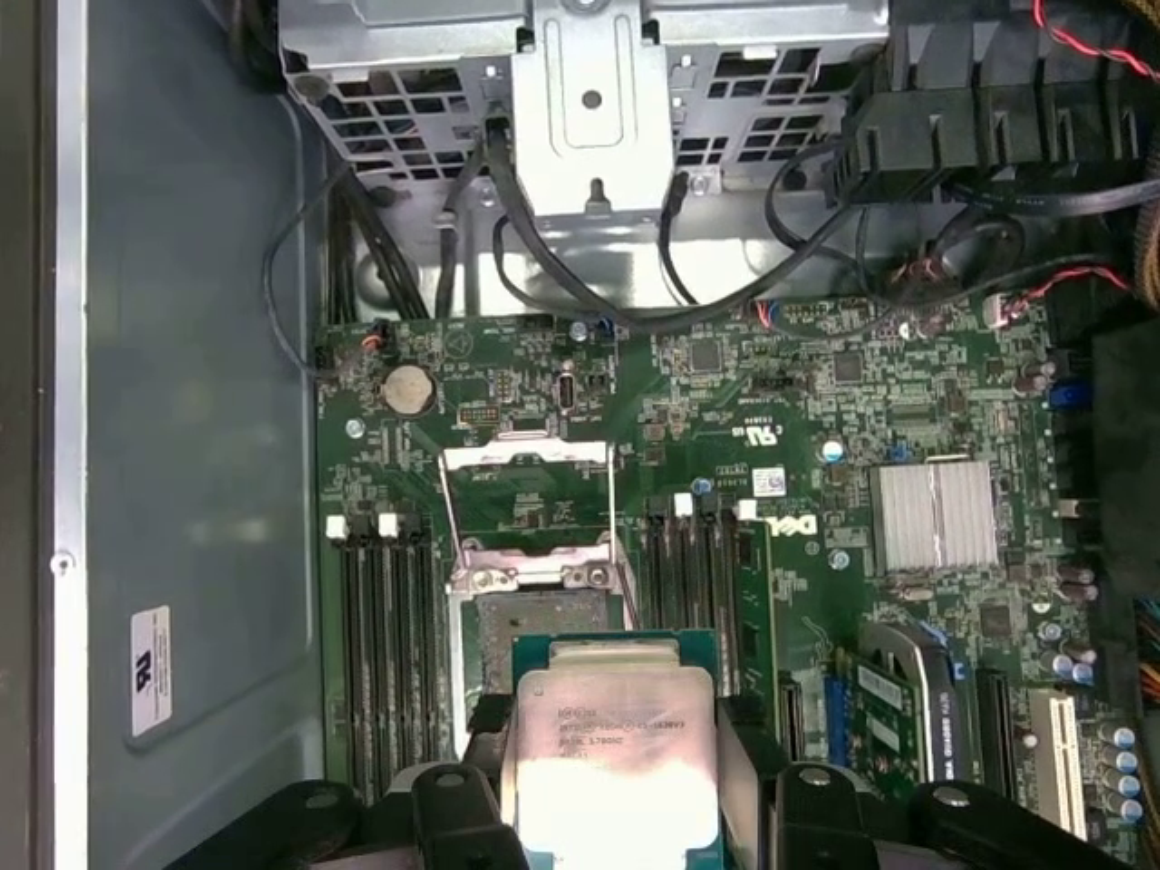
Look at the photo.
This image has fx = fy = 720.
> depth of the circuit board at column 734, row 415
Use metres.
0.294
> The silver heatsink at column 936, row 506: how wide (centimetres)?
4.6
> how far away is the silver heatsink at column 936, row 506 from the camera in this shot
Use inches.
11.1
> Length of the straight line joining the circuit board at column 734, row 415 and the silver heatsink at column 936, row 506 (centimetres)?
8.6
